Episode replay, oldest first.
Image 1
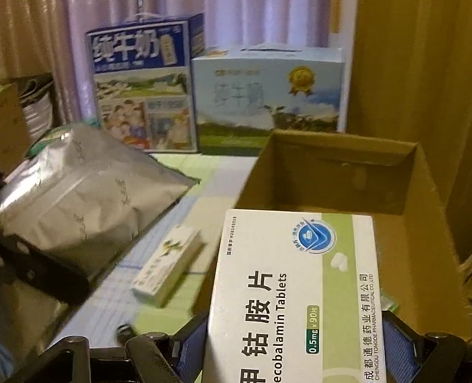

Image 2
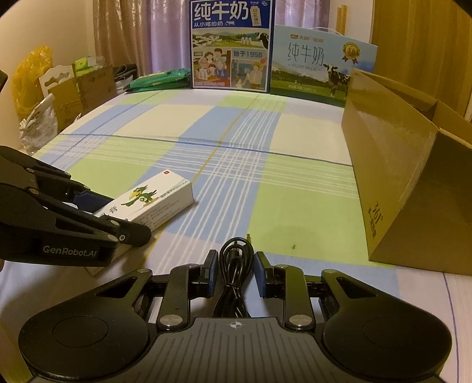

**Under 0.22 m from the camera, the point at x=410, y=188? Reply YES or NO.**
YES

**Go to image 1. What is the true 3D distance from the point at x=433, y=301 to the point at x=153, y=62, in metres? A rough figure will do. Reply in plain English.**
Taking depth into account, the point at x=433, y=301 and the point at x=153, y=62 are 0.61 m apart.

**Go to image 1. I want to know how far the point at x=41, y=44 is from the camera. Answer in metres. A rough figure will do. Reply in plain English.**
The image puts the point at x=41, y=44 at a depth of 1.63 m.

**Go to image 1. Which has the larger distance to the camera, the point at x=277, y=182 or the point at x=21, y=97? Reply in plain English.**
Seen from the camera, of the point at x=277, y=182 and the point at x=21, y=97 the further one is the point at x=21, y=97.

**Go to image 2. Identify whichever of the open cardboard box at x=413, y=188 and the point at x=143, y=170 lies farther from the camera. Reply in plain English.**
Given the open cardboard box at x=413, y=188 and the point at x=143, y=170, the farther one from the lens is the point at x=143, y=170.

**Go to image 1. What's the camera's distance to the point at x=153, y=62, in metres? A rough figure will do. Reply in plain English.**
The image puts the point at x=153, y=62 at a depth of 0.66 m.

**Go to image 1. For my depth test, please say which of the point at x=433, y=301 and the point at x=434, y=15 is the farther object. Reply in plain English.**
Checking the point at x=433, y=301 against the point at x=434, y=15, the farther from the camera turns out to be the point at x=434, y=15.

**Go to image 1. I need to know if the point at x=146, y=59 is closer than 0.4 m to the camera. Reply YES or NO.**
NO

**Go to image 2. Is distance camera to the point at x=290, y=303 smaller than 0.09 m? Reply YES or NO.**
YES

